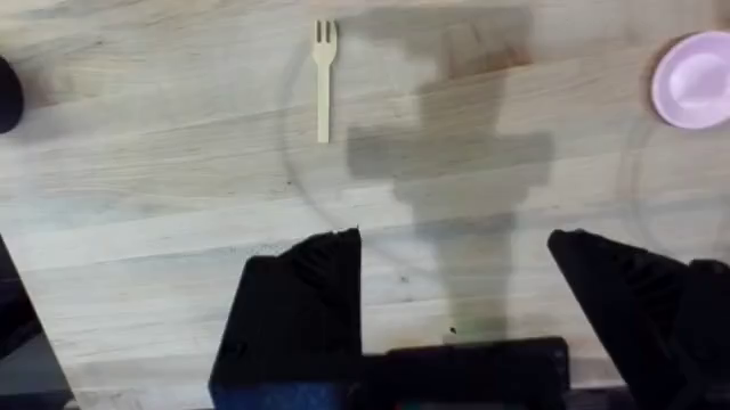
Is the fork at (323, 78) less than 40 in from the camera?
Yes
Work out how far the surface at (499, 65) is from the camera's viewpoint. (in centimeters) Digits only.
37.9
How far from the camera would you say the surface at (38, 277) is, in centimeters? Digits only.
51.9
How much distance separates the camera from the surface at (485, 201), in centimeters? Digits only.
41.8
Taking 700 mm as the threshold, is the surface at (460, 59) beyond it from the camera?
No
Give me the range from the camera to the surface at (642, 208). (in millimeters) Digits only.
401
